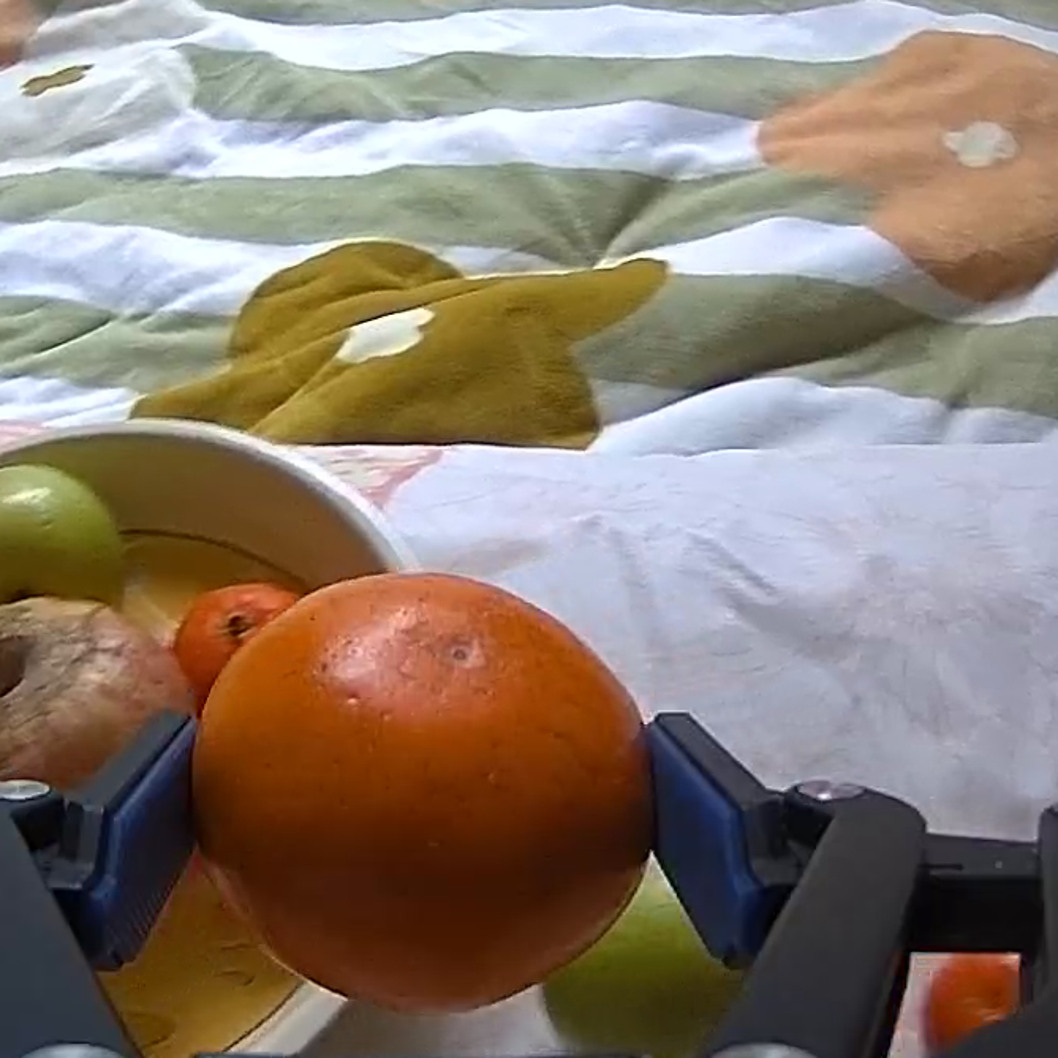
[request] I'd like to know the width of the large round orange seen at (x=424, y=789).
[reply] 5.0 centimeters
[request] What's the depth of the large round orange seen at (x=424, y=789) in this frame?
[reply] 11.6 centimeters
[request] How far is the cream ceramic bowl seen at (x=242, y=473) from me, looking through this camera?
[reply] 30.7 centimeters
